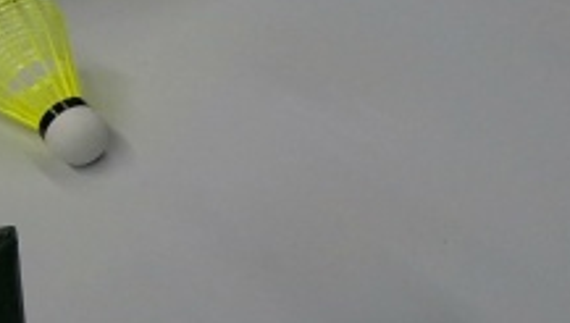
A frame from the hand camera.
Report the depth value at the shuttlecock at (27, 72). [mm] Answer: 252 millimetres
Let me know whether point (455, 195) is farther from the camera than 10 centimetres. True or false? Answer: true
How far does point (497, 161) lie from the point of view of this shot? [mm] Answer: 251 millimetres
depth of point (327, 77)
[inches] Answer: 11.9 inches
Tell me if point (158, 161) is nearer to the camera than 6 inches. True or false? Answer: false
